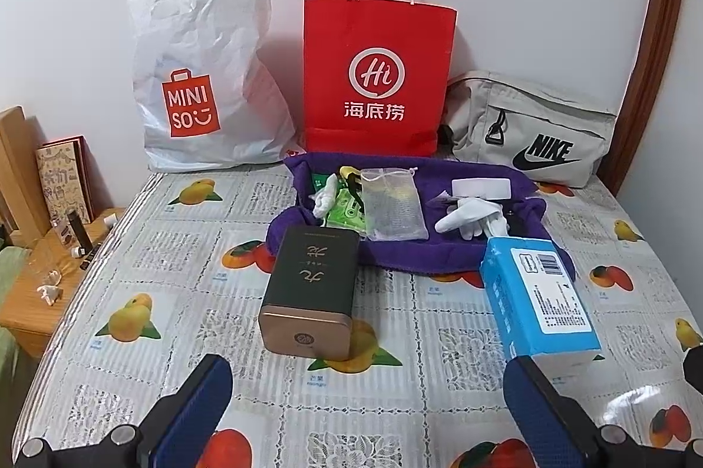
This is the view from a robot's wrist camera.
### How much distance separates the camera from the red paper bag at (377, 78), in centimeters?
About 51 cm.

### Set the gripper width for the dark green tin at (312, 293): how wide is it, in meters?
About 0.08 m.

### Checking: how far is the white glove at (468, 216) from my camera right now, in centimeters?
About 42 cm.

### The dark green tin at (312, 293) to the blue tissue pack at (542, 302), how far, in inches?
About 9 in.

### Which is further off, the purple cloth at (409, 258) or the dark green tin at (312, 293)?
The purple cloth.

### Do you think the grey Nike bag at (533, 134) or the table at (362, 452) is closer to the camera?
The table.

